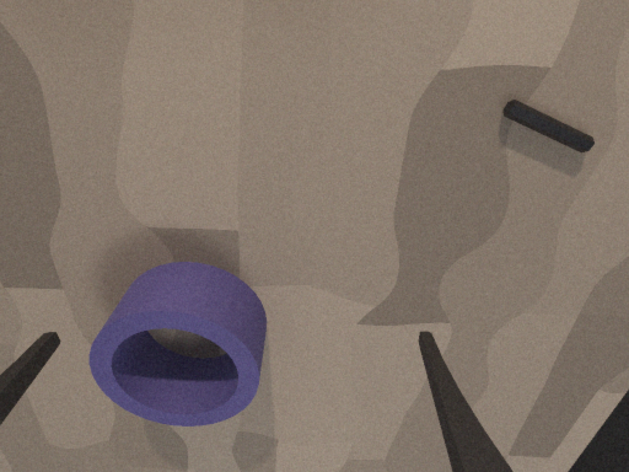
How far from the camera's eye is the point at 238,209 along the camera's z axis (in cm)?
23.3

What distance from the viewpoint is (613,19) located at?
18.5 centimetres

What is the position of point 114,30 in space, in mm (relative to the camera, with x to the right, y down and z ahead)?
(-96, -99, 185)

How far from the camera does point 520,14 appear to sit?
18.3 centimetres

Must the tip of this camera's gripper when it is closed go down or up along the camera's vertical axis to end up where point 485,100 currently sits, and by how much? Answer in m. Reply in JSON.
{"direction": "up", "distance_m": 0.101}

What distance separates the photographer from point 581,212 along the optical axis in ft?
0.77

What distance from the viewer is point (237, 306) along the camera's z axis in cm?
23.8

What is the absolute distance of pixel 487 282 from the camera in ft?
0.86

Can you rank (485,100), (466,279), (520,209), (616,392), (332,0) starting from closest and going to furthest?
(332,0) → (485,100) → (520,209) → (466,279) → (616,392)

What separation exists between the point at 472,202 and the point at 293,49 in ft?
0.44

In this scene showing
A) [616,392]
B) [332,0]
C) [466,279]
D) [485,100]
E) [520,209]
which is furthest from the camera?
[616,392]

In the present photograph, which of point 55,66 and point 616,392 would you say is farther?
point 616,392

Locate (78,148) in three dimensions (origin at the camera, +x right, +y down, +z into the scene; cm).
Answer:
(-13.1, -4.9, 21.4)

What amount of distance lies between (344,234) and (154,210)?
0.384ft

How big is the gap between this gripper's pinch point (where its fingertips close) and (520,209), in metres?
0.20

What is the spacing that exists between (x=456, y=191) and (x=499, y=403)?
0.21 metres

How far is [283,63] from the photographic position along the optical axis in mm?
193

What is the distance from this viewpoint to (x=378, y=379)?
1.015 feet

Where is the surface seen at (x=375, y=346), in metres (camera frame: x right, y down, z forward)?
(0.046, 0.083, 0.291)

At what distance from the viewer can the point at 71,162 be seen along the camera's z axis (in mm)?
218

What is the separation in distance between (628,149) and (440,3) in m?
0.14

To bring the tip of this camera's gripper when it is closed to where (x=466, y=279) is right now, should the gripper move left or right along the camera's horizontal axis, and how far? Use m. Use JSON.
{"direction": "right", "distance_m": 0.126}

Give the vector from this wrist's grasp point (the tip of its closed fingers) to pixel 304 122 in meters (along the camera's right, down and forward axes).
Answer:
(0.017, -0.091, 0.094)

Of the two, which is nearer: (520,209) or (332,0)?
(332,0)

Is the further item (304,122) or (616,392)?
(616,392)

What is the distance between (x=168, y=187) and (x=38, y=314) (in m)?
0.15

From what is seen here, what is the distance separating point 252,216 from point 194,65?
8.8cm
